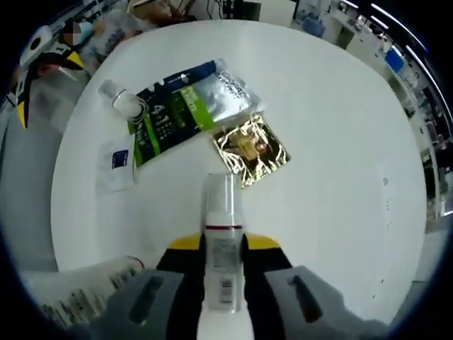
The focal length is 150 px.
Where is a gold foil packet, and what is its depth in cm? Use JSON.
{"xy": [252, 152], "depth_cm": 14.2}
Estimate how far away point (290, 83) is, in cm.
17.7
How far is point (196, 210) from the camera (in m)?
0.129
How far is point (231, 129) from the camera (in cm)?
14.9
